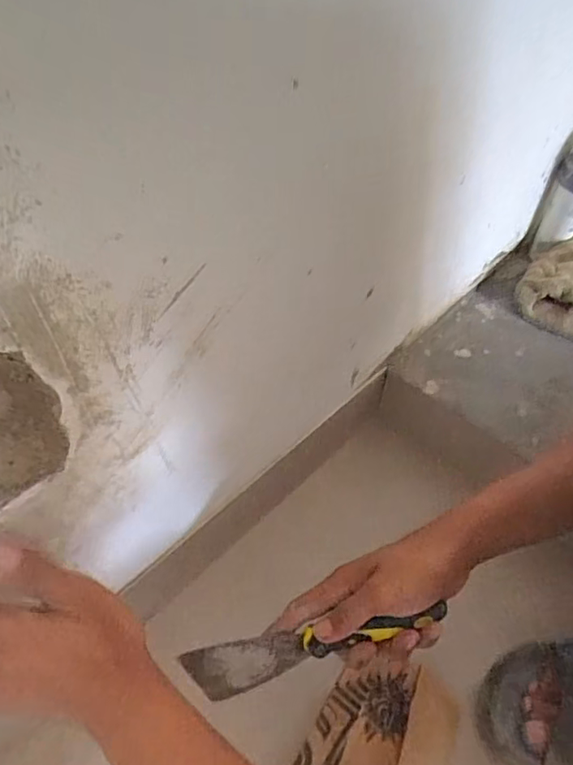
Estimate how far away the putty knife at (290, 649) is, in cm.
42.3
